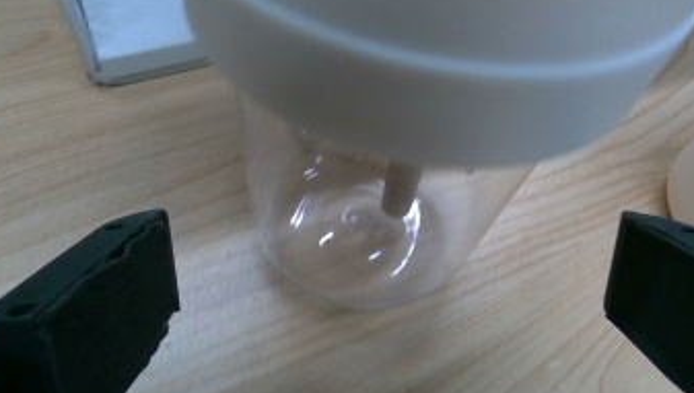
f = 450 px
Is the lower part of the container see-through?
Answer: Yes, it is.
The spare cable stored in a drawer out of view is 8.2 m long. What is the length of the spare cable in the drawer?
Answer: The spare cable is 8.2 m long.
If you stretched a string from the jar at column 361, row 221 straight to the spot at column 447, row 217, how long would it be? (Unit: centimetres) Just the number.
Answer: 3.2
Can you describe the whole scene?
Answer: A clear container with a pale grey or white top stands on a light wood-grain surface, with a short tube hanging down inside it. Two dark gripper fingers reach in from the left and right edges. Part of a silvery-edged object is visible at the upper left, and a pale rounded object is cut off at the right edge.
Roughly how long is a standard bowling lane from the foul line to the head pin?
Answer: About 18 metres (60 feet)
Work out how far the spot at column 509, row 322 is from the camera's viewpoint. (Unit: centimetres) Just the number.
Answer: 14.4
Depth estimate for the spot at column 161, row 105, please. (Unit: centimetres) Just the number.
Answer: 17.9
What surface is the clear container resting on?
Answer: A wood-grain tabletop
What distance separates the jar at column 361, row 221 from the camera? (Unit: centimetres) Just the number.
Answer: 15.9
